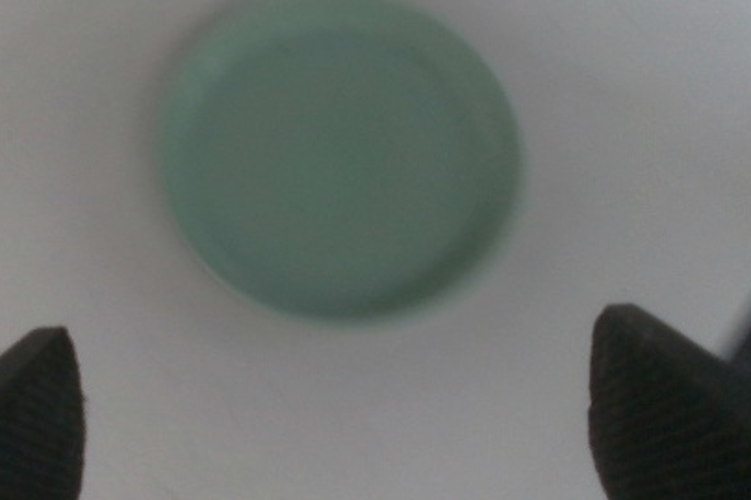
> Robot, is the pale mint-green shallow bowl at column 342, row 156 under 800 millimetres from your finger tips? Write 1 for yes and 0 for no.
1
